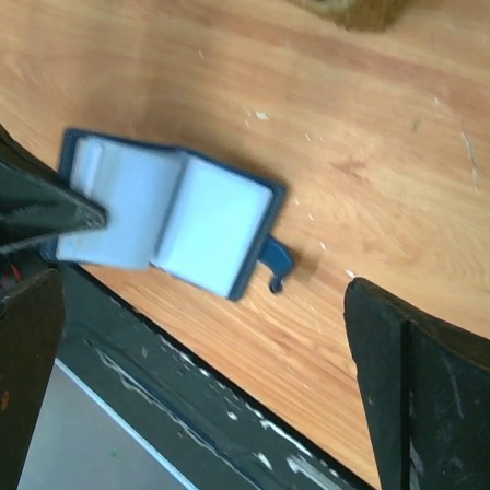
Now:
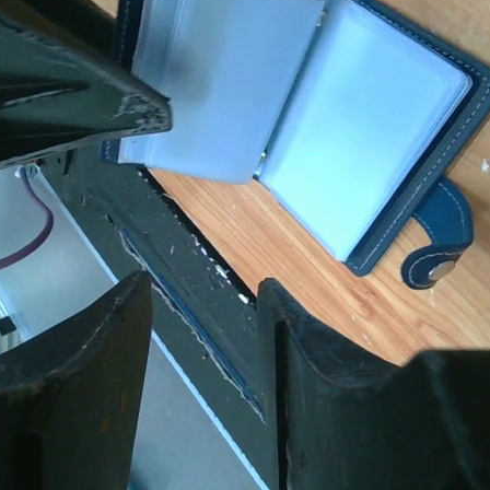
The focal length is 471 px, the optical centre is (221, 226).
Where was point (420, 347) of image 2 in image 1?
[323, 363]
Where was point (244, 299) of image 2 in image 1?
[205, 372]
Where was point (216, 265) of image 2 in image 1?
[180, 353]
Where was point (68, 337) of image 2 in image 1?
on the gripper
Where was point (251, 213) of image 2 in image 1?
[201, 307]
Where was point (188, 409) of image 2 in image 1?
out of view
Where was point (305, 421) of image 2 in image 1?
on the gripper
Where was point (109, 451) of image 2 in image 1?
on the gripper
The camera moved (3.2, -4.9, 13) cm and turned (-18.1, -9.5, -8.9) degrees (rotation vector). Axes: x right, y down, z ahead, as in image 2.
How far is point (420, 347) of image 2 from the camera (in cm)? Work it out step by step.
Same point in image 1: (323, 363)
Lens distortion: small
Corrected for the turn = (323, 363) rotated by (18.1, 9.5, 8.9) degrees = (391, 234)
Parallax in y = 234 − 347 = -113 px
Pixels from centre = 234 − 226 = 8 px
Depth = (focal length × move down − pixels from centre × move ahead) ÷ parallax = (471 × (-4.9) − 8 × 13) ÷ (-113) = (-2307.9 − 104) ÷ (-113) = -2411.9 ÷ (-113) = 21.3 cm
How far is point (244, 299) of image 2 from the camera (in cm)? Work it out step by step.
Same point in image 1: (205, 372)
Lens distortion: small
Corrected for the turn = (205, 372) rotated by (18.1, 9.5, 8.9) degrees = (272, 221)
Parallax in y = 221 − 299 = -78 px
Pixels from centre = 221 − 226 = -5 px
Depth = (focal length × move down − pixels from centre × move ahead) ÷ parallax = (471 × (-4.9) − (-5) × 13) ÷ (-78) = (-2307.9 − (-65)) ÷ (-78) = -2242.9 ÷ (-78) = 28.8 cm
